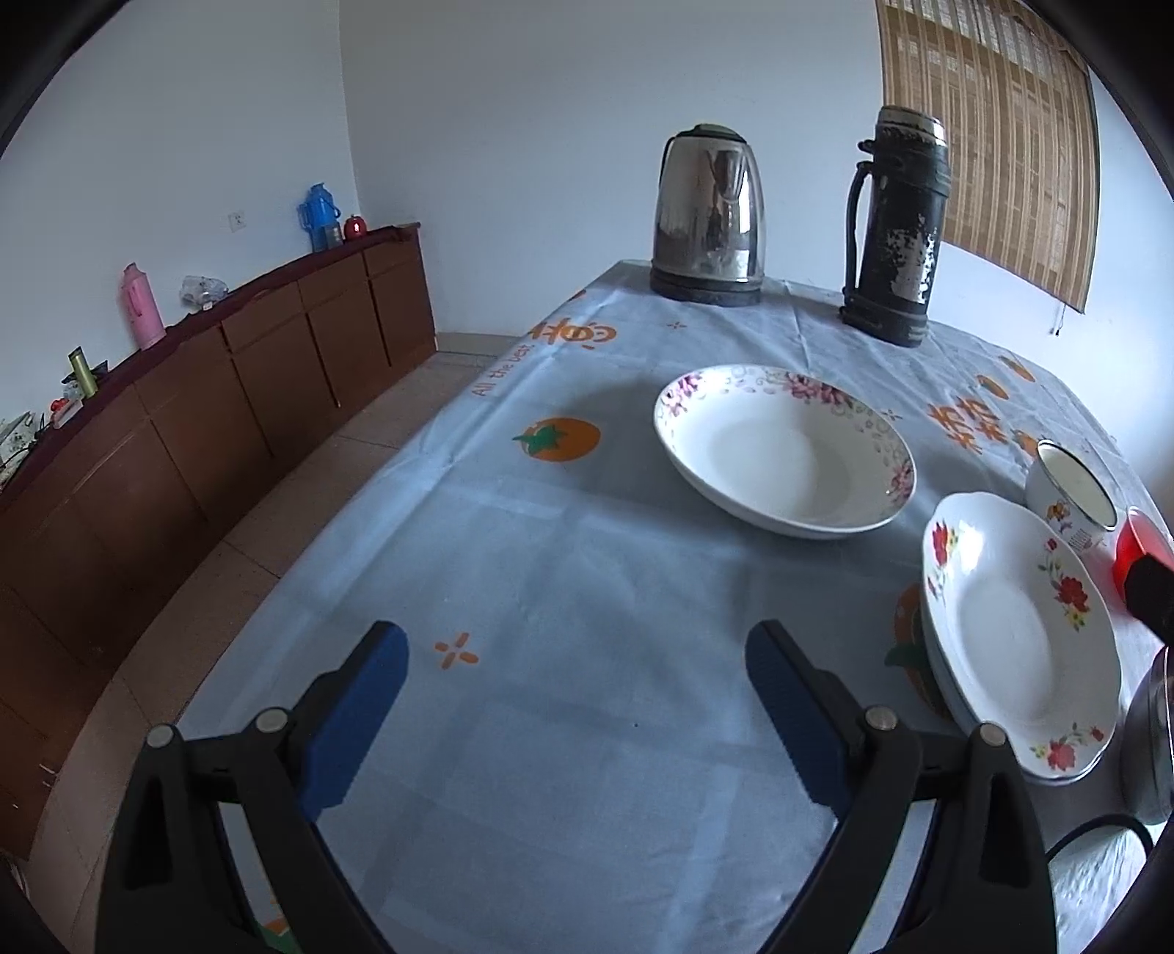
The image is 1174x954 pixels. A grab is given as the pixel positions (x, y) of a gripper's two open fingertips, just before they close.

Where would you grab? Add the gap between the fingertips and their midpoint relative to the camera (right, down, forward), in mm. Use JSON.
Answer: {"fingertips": [[842, 503], [897, 573]], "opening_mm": 58, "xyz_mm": [166, 19, 213]}

